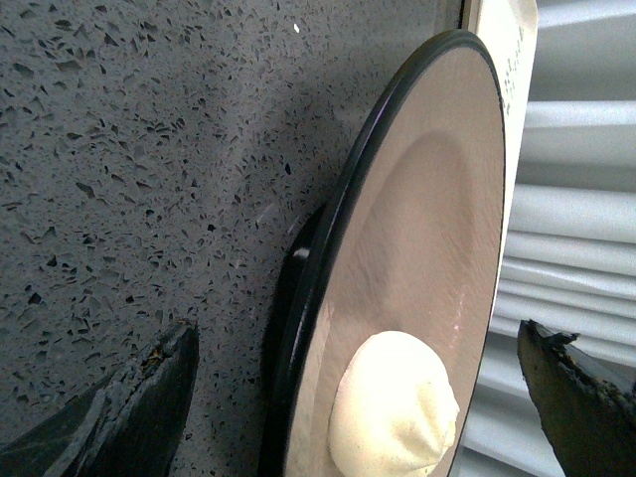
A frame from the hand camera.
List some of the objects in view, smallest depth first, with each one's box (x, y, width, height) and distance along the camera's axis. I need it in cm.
1. cream round food piece: [329, 331, 130, 146]; 13.0 cm
2. brown plate: [259, 31, 246, 446]; 19.4 cm
3. white radiator: [451, 0, 185, 477]; 51.1 cm

